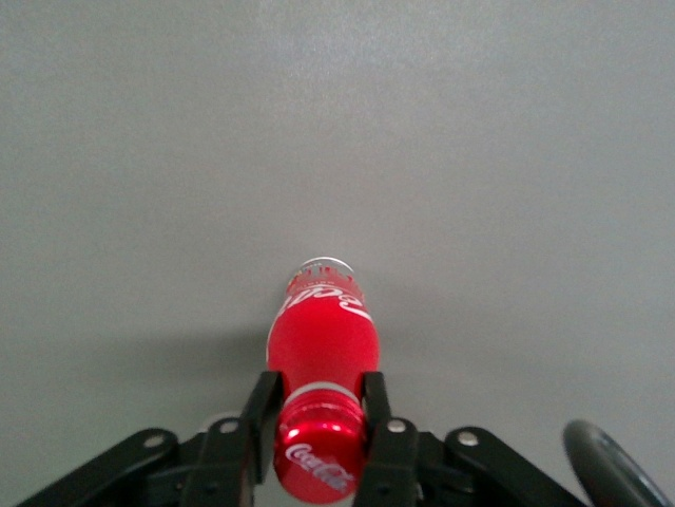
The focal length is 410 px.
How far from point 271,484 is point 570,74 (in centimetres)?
36.8

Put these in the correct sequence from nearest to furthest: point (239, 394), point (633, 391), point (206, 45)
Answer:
point (206, 45) < point (239, 394) < point (633, 391)

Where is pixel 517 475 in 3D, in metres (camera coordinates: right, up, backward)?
(0.038, -0.048, -0.087)

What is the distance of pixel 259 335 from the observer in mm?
296

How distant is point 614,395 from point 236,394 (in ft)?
0.979

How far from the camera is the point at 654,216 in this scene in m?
0.301

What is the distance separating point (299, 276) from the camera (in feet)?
0.844

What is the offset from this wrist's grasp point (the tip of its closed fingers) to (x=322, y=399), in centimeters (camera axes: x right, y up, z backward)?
(0.4, 0.9, 3.3)

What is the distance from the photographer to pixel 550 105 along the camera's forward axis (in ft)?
0.926

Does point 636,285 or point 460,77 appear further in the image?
point 636,285

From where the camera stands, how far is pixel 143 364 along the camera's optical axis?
294 mm

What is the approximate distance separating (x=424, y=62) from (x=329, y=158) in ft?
0.298

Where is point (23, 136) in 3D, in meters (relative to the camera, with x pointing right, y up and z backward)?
(-0.208, 0.077, -0.263)

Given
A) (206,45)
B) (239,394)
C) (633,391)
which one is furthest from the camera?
(633,391)

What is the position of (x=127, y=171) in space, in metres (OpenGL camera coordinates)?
(-0.145, 0.056, -0.272)

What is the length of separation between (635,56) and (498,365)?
0.240 metres

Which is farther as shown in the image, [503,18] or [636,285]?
[636,285]

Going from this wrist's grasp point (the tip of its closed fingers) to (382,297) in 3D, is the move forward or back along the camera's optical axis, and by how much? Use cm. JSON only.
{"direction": "forward", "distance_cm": 14.1}

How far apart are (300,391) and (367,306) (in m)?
0.171

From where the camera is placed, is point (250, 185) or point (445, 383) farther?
point (445, 383)

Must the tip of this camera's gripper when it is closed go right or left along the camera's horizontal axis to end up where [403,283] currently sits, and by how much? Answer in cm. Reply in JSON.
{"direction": "right", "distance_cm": 5.4}

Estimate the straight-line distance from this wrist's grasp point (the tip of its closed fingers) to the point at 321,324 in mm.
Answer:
27

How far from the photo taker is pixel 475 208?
29.2 cm

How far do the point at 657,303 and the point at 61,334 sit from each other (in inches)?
17.55

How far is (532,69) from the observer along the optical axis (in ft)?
0.909

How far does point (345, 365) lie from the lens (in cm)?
14.8

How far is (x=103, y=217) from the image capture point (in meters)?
0.276
